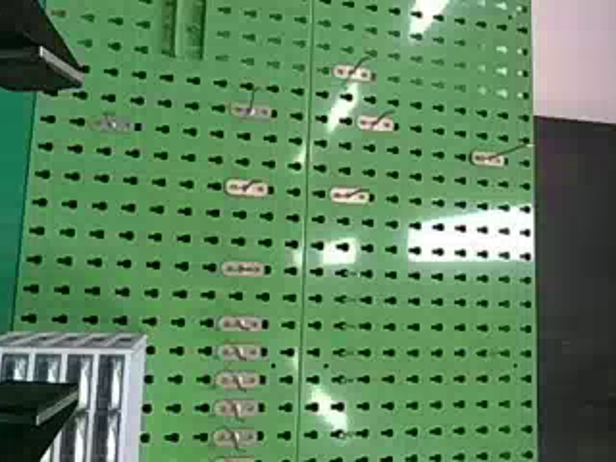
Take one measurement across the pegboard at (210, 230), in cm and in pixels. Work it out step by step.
Physical size ≈ 99.1 cm
Opposite edges: (25, 230), (532, 230)
Size in the image = 532 − 25 = 507 px
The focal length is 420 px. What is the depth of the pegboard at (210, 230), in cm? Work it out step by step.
Depth = focal length × physical size ÷ size in the image = 420 × 99.1 ÷ 507 = 82.1 cm
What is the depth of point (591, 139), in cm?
97.1
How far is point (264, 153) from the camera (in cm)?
78.9
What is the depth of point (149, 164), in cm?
75.3
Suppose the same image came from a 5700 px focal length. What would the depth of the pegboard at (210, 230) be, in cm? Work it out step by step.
Depth = focal length × physical size ÷ size in the image = 5700 × 99.1 ÷ 507 = 1114.1 cm
